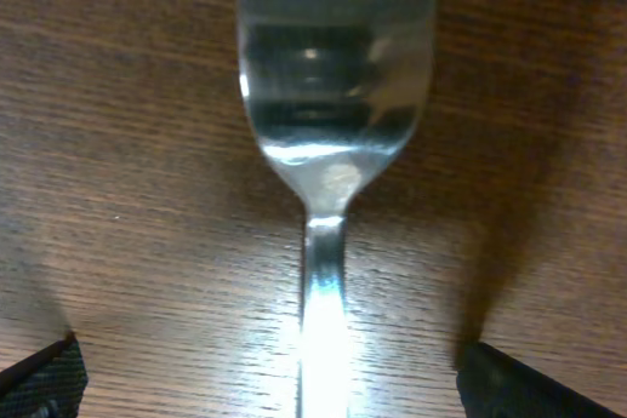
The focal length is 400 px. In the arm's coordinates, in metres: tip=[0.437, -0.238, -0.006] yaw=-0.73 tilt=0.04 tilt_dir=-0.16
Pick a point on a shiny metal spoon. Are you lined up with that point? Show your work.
Shiny metal spoon: at (336, 53)
Going straight down, the gripper lands at: (265, 354)
Gap right in the image ≈ 0.011 m
Gap up in the image ≈ 0.069 m
Image right, in the arm's axes = (cos(yaw), sin(yaw)) = (cos(-0.73), sin(-0.73)) = (0.745, -0.667)
Image up, in the arm's axes = (-sin(yaw), cos(yaw)) = (0.667, 0.745)
Move = gap right · image right + gap up · image up = 0.011 · (0.745, -0.667) + 0.069 · (0.667, 0.745) = (0.054, 0.044) m
Goal = tip + move = (0.437, -0.238) + (0.054, 0.044) = (0.491, -0.194) m
Distance to move = √(0.054² + 0.044²) = 0.070 m
Lined up (within 0.02 m)? 0.070 ≥ 0.02, so no
